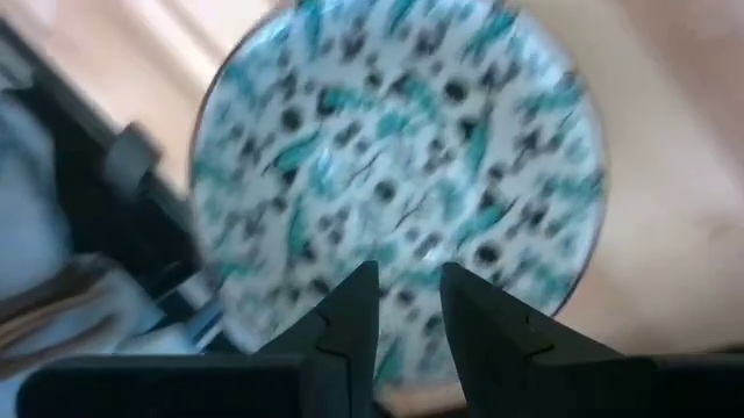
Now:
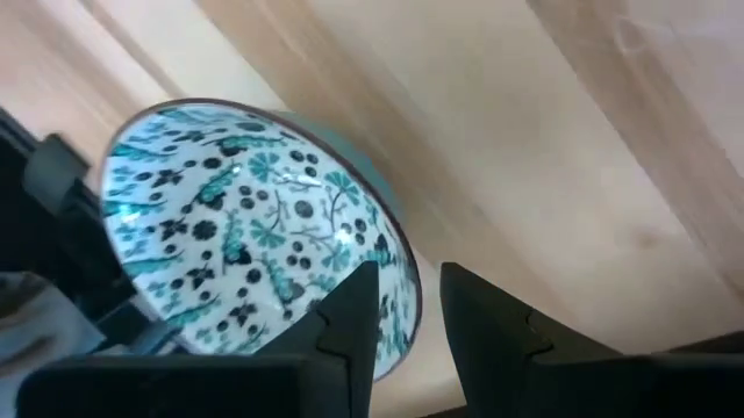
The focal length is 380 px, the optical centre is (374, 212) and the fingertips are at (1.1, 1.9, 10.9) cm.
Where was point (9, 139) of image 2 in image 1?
[90, 133]
